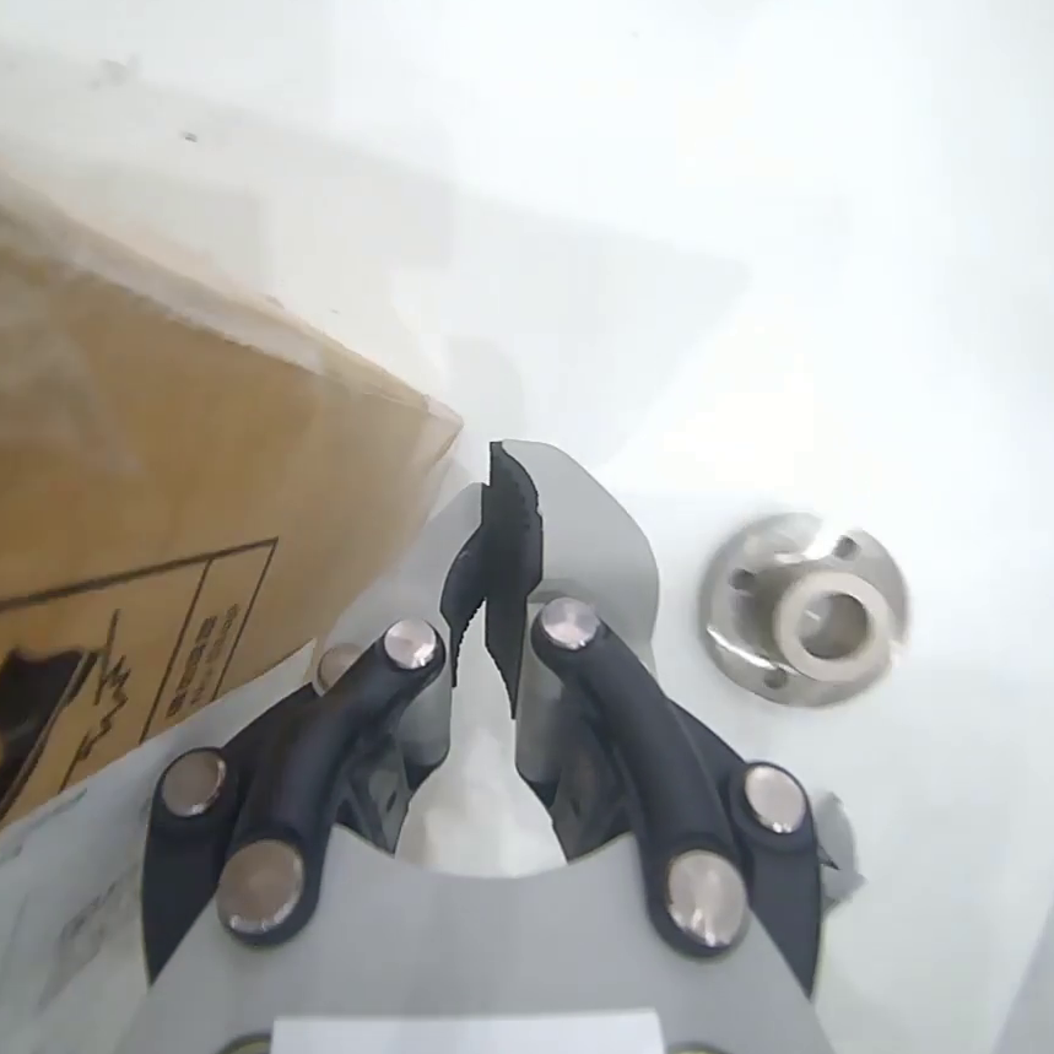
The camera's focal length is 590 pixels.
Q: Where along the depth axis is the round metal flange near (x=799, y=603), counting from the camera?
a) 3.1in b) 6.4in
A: b) 6.4in
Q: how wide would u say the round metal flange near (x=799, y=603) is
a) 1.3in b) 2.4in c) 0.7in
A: b) 2.4in
